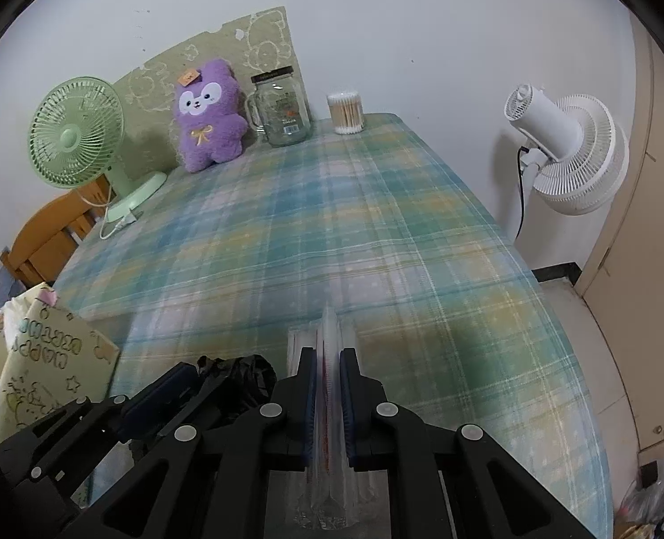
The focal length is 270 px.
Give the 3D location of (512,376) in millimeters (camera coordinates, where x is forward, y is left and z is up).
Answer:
(120, -101, -58)

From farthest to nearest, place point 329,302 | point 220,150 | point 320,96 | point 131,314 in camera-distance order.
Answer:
point 320,96 → point 220,150 → point 131,314 → point 329,302

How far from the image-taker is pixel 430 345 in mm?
147

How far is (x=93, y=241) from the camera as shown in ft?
1.290

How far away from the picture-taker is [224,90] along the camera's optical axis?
39.2 centimetres

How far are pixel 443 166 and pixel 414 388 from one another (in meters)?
0.265

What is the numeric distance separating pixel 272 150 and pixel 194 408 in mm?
430

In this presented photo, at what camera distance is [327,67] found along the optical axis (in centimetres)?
43.2

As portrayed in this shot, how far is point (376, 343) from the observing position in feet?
0.509

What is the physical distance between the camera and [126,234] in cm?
35.5

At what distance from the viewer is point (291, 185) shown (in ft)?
1.045

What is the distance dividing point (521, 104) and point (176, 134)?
2.310 feet

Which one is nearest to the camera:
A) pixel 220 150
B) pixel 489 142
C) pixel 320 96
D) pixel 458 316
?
pixel 458 316

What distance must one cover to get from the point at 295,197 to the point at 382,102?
14.34 inches

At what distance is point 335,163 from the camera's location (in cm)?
33.7

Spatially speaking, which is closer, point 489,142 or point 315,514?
point 315,514

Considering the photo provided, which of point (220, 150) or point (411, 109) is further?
point (411, 109)

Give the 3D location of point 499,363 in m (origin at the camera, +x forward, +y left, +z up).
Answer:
(0.128, -0.096, -0.052)

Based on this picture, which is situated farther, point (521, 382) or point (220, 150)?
point (220, 150)

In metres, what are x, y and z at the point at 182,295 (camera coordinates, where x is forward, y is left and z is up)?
(0.219, 0.133, -0.021)

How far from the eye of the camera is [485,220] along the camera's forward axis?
0.214 m

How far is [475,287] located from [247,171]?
1.169 ft

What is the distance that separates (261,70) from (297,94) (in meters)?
0.138
